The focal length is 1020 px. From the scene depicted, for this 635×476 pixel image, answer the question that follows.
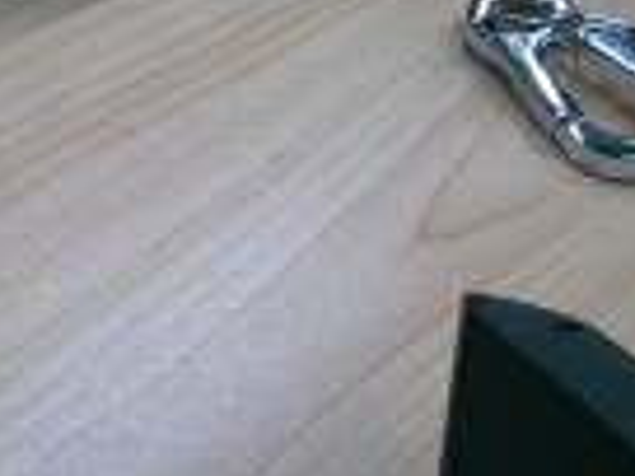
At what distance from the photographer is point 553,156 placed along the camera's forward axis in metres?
0.186

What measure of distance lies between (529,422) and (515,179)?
0.095 metres

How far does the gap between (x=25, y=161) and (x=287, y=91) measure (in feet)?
0.163

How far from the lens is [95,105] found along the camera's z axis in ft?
0.574

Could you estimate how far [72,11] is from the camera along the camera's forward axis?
19.2cm

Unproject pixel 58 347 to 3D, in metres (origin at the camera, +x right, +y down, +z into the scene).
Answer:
(-0.036, 0.015, 0.139)

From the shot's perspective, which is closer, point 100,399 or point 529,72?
point 100,399

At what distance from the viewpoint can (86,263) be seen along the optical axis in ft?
0.493

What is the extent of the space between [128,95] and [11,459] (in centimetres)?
7.6

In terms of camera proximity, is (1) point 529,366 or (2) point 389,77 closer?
(1) point 529,366

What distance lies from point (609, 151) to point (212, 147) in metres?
0.064

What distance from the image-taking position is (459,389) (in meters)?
0.101

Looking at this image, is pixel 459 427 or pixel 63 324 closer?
pixel 459 427

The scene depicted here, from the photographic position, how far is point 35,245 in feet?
0.496

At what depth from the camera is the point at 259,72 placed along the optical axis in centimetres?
18.8

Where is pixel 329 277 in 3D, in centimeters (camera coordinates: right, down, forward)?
(0.1, 0.6, 15.8)

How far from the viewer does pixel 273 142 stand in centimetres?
17.6
